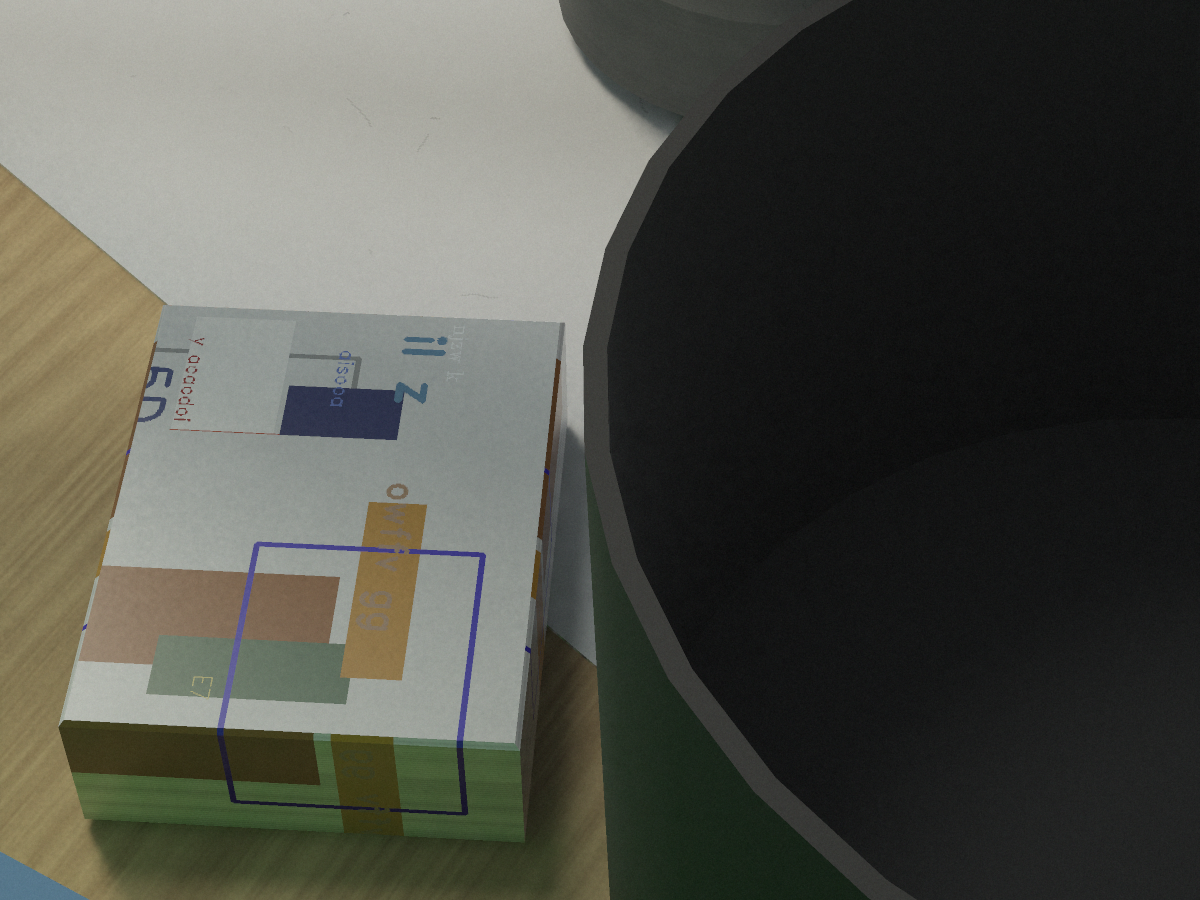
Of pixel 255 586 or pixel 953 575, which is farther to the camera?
pixel 953 575

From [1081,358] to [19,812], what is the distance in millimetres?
194

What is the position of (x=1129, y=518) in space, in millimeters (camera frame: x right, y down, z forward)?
(91, 12, 445)

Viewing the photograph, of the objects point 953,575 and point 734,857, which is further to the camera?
point 953,575

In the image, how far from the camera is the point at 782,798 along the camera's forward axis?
277mm

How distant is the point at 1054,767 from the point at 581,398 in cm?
11.3

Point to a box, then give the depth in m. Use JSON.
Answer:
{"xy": [326, 577], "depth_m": 0.409}

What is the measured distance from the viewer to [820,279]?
40.2cm

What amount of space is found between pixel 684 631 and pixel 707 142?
0.100 m

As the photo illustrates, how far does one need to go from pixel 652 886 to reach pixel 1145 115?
154 millimetres

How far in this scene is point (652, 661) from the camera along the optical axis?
0.292 metres

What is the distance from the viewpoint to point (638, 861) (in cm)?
33.8

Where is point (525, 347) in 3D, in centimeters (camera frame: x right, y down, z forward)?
(-1.3, -1.8, 44.1)

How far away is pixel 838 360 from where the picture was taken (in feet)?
1.377

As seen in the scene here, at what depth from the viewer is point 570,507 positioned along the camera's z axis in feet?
1.487

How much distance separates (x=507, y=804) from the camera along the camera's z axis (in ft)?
1.309

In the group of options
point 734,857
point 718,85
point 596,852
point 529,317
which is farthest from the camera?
point 529,317

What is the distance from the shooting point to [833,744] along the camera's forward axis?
415 millimetres
